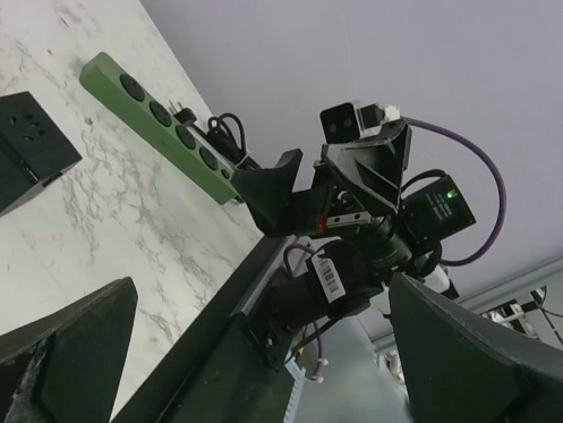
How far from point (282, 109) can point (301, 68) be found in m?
0.080

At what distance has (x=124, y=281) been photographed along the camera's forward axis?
136 millimetres

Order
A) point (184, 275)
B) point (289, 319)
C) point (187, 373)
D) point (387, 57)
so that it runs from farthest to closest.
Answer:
point (387, 57), point (289, 319), point (184, 275), point (187, 373)

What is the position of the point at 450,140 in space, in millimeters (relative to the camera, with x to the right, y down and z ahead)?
(301, -127, 808)

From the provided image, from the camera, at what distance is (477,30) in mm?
747

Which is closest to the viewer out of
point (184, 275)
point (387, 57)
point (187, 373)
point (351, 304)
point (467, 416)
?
point (467, 416)

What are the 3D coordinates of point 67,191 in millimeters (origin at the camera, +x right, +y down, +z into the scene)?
(-184, -18, 375)

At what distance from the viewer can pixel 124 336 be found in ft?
0.435

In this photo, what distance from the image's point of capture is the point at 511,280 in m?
0.854

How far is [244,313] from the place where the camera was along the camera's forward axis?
1.709 ft

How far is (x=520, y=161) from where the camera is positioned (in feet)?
2.589

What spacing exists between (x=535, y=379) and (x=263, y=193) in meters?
0.337

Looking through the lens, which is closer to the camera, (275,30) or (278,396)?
(278,396)

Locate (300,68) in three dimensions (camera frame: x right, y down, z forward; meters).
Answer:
(0.034, -0.257, 0.812)

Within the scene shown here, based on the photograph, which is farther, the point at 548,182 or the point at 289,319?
the point at 548,182

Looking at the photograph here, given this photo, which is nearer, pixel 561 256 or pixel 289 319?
pixel 289 319

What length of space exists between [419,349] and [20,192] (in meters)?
0.260

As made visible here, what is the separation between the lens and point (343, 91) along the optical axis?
2.653 feet

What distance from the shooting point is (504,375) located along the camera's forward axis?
0.078 metres

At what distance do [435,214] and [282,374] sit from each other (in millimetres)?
257

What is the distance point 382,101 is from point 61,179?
58.8 centimetres

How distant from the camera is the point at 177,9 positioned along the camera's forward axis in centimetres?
82.6

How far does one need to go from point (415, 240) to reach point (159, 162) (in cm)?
30.9
